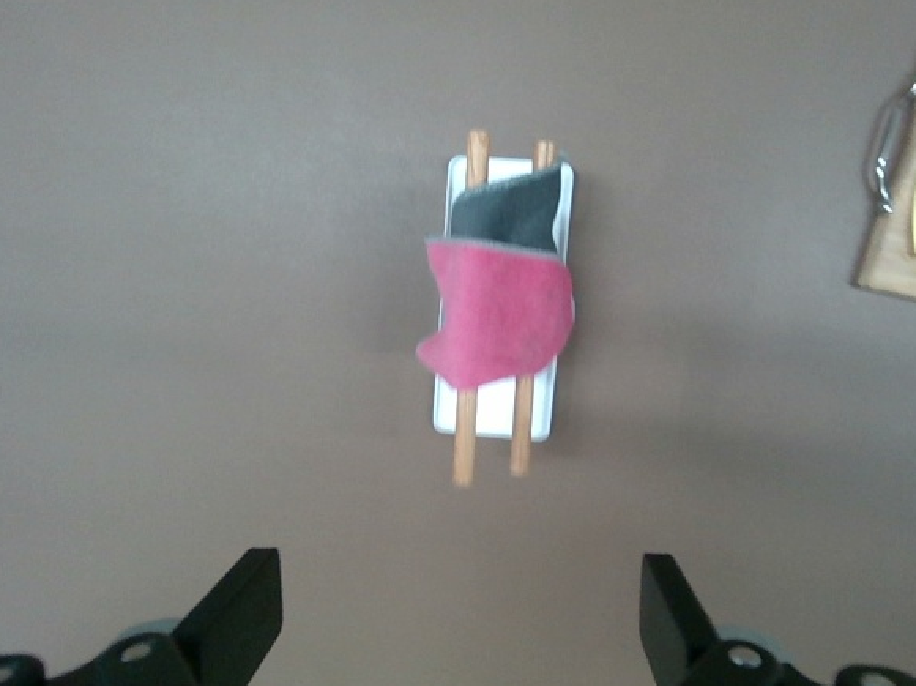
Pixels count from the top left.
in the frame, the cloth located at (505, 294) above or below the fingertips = above
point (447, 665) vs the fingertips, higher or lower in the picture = lower
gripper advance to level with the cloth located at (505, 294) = 26 centimeters
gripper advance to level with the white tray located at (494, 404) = 36 centimeters
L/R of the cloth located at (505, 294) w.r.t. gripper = right
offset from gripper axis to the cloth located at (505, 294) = right: 1 centimeter, up: 8 centimeters
